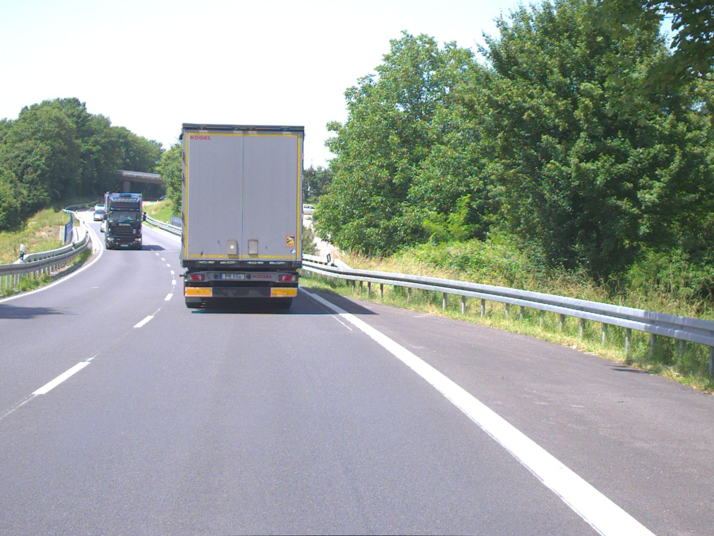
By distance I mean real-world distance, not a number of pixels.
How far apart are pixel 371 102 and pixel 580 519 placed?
69.4 meters

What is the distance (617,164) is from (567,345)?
1344 centimetres

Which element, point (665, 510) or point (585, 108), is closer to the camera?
point (665, 510)

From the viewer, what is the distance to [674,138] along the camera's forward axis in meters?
35.4

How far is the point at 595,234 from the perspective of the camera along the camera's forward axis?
37619 millimetres

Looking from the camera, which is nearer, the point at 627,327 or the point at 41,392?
the point at 41,392

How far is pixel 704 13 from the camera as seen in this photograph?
17453mm

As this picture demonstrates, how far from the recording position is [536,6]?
40.2 meters

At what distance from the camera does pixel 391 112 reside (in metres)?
76.1

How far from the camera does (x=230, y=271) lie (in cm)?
3233

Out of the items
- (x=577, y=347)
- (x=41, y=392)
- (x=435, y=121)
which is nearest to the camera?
(x=41, y=392)

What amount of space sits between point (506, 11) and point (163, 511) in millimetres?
32725

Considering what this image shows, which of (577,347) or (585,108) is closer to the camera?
(577,347)

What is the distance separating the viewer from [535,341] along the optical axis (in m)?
23.7

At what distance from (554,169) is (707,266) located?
9.04m

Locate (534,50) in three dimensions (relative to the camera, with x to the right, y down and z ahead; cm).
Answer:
(448, -544, 3860)

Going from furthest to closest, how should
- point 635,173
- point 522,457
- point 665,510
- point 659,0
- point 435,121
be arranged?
point 435,121
point 635,173
point 659,0
point 522,457
point 665,510

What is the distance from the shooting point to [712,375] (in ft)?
60.4

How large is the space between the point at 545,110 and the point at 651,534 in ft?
98.7

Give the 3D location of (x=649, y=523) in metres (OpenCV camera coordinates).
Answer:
(1.53, 1.33, 8.01)

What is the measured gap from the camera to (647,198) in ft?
117

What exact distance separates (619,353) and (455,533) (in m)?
15.0

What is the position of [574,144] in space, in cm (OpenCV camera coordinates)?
(513, -291, 3622)
